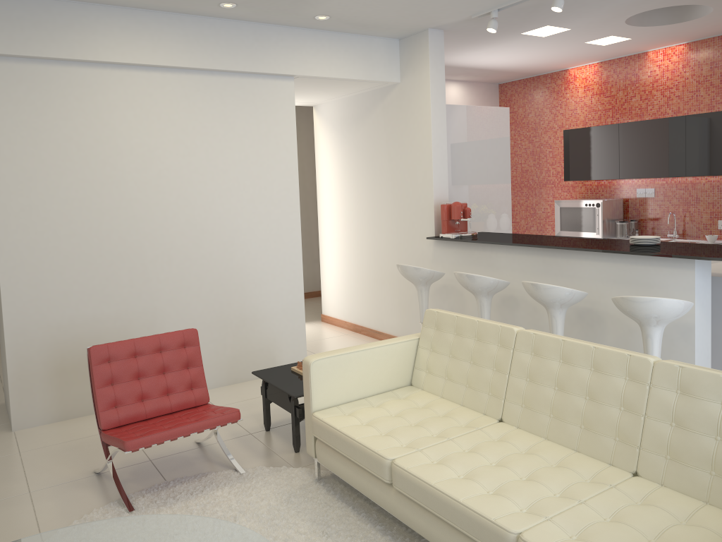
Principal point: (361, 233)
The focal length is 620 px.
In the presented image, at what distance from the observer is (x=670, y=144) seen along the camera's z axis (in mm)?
6871

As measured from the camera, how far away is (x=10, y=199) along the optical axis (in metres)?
4.59

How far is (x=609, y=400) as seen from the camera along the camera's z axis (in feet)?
9.26

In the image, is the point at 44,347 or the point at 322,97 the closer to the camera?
the point at 44,347

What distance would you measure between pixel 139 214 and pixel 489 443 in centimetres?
340

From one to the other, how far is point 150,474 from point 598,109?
6.75 meters

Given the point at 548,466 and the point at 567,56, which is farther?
the point at 567,56

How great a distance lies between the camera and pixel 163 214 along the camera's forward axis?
17.1 feet

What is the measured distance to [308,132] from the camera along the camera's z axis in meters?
9.77

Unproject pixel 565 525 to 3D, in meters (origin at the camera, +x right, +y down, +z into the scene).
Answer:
(0.76, 1.08, 2.32)

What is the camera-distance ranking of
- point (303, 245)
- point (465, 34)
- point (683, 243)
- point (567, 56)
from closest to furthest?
point (683, 243) → point (465, 34) → point (567, 56) → point (303, 245)

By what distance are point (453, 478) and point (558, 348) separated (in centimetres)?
86

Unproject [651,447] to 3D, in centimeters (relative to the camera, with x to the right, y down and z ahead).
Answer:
(122, 90, 262)

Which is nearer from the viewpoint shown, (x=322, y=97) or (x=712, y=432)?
(x=712, y=432)

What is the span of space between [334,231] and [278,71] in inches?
100

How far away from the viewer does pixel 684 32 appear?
6547 millimetres

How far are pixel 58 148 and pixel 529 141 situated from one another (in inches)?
252

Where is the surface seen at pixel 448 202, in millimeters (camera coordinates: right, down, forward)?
(827, -296, 5927)

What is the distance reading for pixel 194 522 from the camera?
98.3 inches

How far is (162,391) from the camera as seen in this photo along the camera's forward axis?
3.97 m

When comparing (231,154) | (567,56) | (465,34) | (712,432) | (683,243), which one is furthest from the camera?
(567,56)

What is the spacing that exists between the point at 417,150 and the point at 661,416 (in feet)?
13.1

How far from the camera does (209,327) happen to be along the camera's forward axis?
5.46 metres
